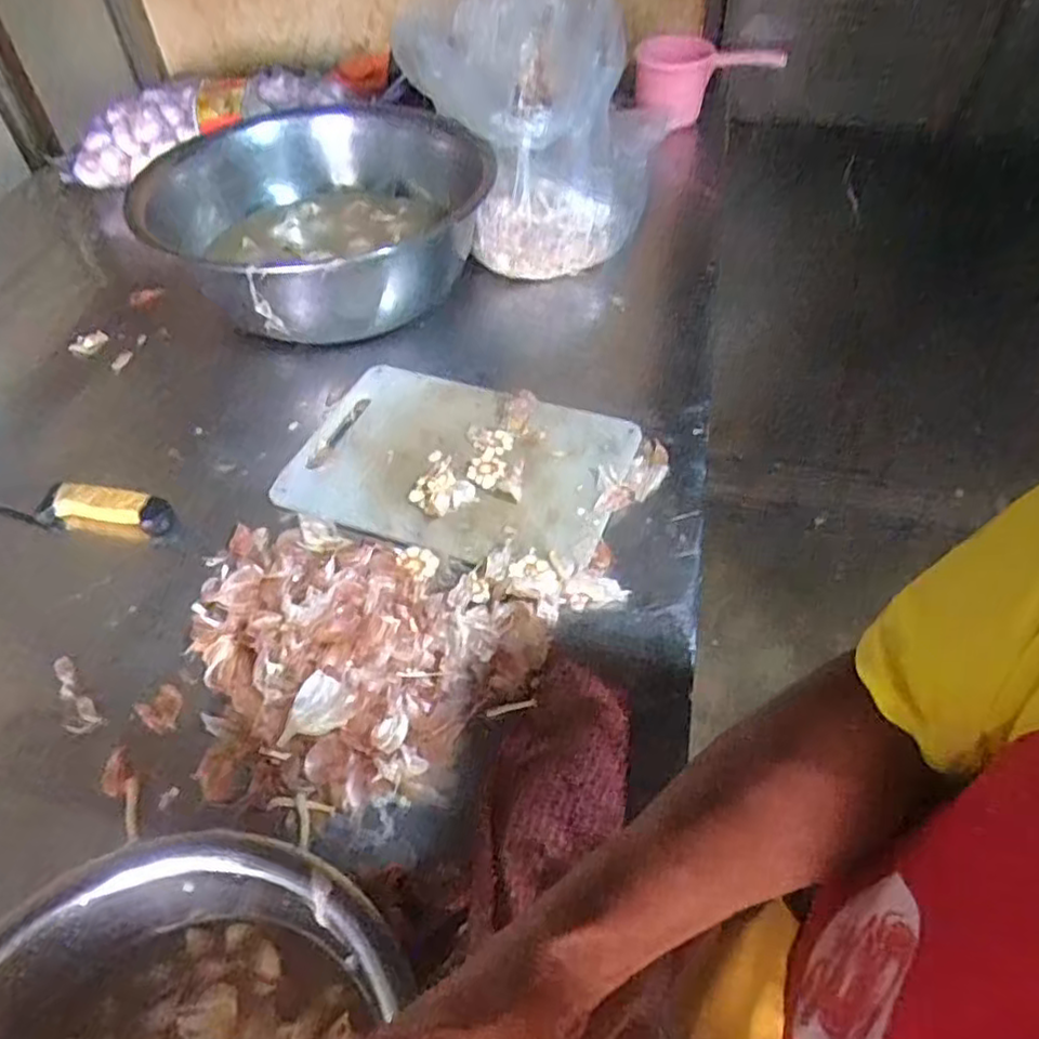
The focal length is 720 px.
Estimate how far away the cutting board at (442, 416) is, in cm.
78.0
